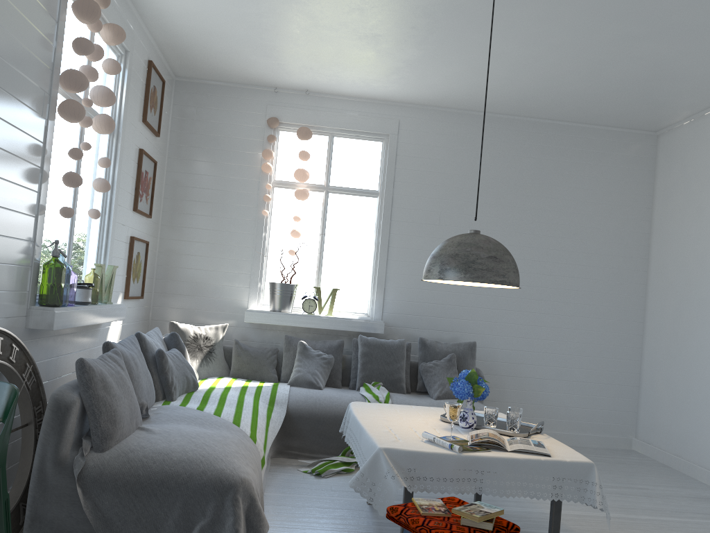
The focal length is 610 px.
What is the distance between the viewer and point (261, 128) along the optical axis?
22.3ft

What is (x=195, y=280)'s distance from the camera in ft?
22.0

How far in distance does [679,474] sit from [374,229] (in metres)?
3.97

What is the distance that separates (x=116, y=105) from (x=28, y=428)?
2.77 m

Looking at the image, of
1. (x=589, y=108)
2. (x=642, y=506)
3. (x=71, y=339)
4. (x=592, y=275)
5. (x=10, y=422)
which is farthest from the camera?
(x=592, y=275)

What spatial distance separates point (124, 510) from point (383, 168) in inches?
187

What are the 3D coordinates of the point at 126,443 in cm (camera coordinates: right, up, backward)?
(-125, -91, -336)

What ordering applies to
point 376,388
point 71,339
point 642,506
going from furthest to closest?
point 376,388, point 642,506, point 71,339

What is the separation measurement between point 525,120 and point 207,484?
5.54m

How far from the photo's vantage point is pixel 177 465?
324cm

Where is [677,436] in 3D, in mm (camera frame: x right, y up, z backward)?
(3305, -1625, -6309)

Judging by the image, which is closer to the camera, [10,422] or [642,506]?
[10,422]

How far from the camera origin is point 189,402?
15.4ft

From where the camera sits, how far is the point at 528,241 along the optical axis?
23.1ft

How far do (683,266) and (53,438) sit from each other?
6.07 metres

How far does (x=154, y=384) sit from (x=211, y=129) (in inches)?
126

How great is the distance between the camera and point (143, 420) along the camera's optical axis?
13.1 ft

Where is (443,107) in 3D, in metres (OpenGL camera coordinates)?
(1.00, 1.92, -6.96)

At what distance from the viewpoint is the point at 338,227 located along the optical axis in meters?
6.92

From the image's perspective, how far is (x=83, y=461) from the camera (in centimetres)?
315

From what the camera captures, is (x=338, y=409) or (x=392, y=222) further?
(x=392, y=222)

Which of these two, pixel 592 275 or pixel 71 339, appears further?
pixel 592 275

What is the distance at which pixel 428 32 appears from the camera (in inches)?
200
